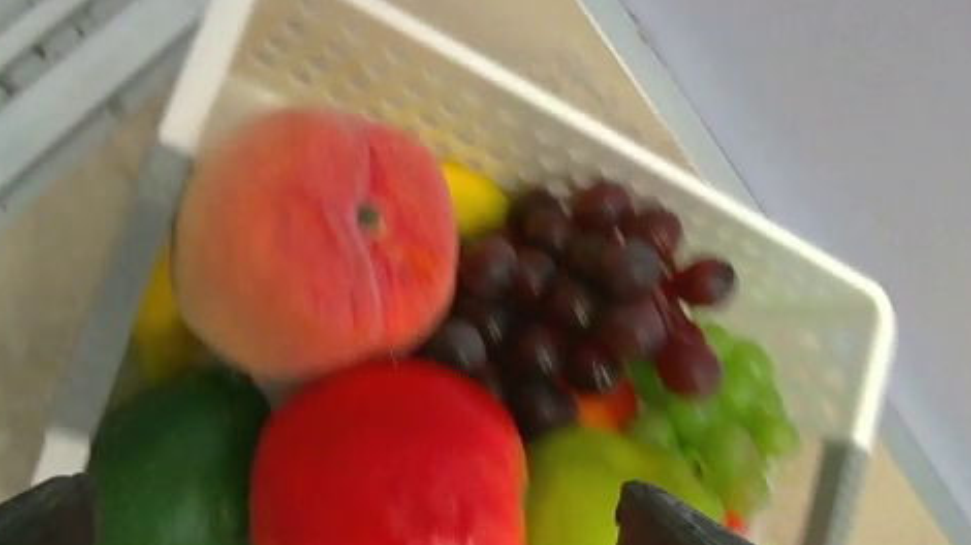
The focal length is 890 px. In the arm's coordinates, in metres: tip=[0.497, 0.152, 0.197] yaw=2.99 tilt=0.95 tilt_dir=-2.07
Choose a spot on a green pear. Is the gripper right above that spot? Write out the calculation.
Green pear: pixel (575, 541)
Spot straight below the gripper: (194, 449)
Offset right in the picture ≈ 0.099 m
Offset up in the picture ≈ -0.026 m
Picture right, in the arm's axes = (cos(yaw), sin(yaw)) = (cos(2.99), sin(2.99)) = (-0.989, 0.151)
Picture up, in the arm's axes = (-sin(yaw), cos(yaw)) = (-0.151, -0.989)
Move = offset right * picture right + offset up * picture up = 0.099 * (-0.989, 0.151) + (-0.026) * (-0.151, -0.989) = (-0.094, 0.041) m
Goal = tip + move = (0.497, 0.152) + (-0.094, 0.041) = (0.403, 0.193) m
Length of the move = sqrt((-0.094)^2 + 0.041^2) = 0.103 m
Lined up (within 0.02 m)? 0.103 >= 0.02, so no
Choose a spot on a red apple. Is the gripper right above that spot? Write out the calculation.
Red apple: pixel (389, 500)
Spot straight below the gripper: (194, 449)
Offset right in the picture ≈ 0.034 m
Offset up in the picture ≈ -0.009 m
Picture right, in the arm's axes = (cos(yaw), sin(yaw)) = (cos(2.99), sin(2.99)) = (-0.989, 0.151)
Picture up, in the arm's axes = (-sin(yaw), cos(yaw)) = (-0.151, -0.989)
Move = offset right * picture right + offset up * picture up = 0.034 * (-0.989, 0.151) + (-0.009) * (-0.151, -0.989) = (-0.032, 0.014) m
Goal = tip + move = (0.497, 0.152) + (-0.032, 0.014) = (0.465, 0.166) m
Length of the move = sqrt((-0.032)^2 + 0.014^2) = 0.035 m
Lined up (within 0.02 m)? 0.035 >= 0.02, so no
